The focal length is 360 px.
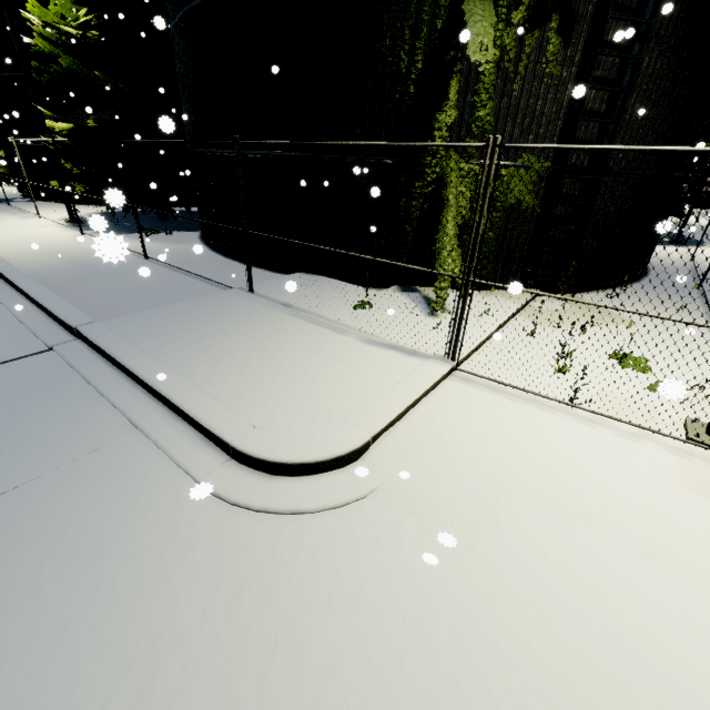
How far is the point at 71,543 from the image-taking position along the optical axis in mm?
2965

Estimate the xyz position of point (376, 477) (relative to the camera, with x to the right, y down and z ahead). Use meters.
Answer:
(0.22, 1.26, 3.65)

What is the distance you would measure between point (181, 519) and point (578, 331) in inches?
300

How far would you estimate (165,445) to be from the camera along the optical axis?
391 cm

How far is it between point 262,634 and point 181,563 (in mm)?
904

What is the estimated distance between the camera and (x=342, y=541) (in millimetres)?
3100

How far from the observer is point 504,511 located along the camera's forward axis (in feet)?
11.3

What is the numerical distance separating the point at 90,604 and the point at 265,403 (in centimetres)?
230

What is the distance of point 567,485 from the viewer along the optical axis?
365cm

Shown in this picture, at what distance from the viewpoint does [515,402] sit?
16.0 feet

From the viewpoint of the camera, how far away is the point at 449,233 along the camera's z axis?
7176 mm

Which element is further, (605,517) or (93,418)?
(93,418)

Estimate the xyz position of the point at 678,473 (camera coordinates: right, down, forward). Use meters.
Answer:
(3.50, 1.28, 3.84)

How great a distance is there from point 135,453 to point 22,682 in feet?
6.52

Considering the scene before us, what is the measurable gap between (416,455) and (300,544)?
151 cm

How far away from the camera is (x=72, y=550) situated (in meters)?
2.91

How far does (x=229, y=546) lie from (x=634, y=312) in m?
4.81

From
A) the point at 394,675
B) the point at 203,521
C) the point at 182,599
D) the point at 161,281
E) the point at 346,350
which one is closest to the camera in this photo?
the point at 394,675

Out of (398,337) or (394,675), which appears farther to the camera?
(398,337)

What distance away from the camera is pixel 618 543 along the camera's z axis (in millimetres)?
3178

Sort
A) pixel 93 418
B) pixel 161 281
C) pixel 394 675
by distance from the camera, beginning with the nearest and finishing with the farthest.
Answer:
pixel 394 675
pixel 93 418
pixel 161 281

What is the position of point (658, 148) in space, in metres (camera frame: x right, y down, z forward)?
(2.92, -1.99, 3.42)

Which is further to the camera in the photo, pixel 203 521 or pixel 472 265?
pixel 472 265
